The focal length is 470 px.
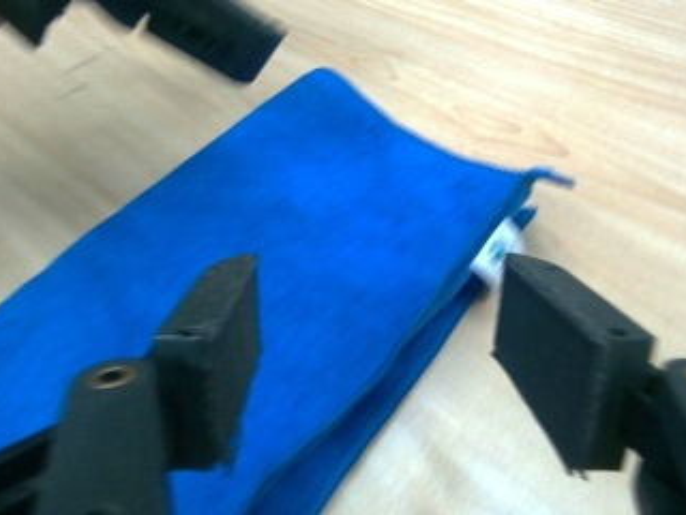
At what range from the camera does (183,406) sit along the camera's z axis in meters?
0.069

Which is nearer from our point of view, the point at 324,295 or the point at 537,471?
the point at 537,471

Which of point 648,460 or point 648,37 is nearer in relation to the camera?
point 648,460

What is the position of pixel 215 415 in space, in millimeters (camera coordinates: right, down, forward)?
(-19, 24, 70)

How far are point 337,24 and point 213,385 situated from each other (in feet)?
0.914

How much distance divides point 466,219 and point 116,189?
16.6 cm

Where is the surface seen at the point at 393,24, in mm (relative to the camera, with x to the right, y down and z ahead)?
(31, -145, 289)

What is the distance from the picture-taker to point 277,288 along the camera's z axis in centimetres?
18.6

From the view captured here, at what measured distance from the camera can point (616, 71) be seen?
25.3cm

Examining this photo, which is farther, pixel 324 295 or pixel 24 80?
pixel 24 80

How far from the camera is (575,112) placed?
0.236 meters

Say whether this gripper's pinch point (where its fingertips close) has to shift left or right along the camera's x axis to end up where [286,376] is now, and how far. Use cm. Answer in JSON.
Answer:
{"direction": "left", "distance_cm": 2.8}

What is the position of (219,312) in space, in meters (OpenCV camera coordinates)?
(-0.020, 0.009, 0.075)

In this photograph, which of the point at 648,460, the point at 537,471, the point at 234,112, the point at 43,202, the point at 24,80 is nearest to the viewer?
the point at 648,460

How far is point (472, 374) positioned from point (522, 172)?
0.312 feet

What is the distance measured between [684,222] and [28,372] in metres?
0.270

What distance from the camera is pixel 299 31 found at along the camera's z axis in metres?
0.291

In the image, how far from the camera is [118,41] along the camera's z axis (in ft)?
0.971

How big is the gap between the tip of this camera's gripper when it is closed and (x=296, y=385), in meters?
0.069

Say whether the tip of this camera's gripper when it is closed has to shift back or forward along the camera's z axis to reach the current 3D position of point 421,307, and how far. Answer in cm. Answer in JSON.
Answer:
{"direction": "forward", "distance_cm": 6.5}

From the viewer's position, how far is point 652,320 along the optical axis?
17.3 cm

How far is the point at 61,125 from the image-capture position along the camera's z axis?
255 millimetres

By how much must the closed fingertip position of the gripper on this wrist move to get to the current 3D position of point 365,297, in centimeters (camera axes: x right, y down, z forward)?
(0.1, 0.9, 6.9)

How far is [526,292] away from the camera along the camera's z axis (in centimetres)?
8.7

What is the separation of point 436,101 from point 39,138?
8.45 inches

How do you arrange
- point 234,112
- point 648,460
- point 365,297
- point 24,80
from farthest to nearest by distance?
point 24,80
point 234,112
point 365,297
point 648,460
